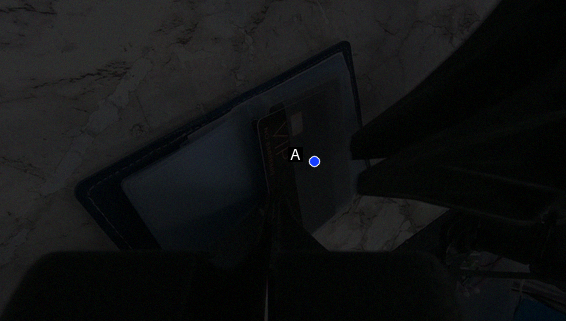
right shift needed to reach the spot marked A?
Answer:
Yes
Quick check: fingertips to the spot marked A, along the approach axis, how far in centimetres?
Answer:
2.7 centimetres along the approach axis.
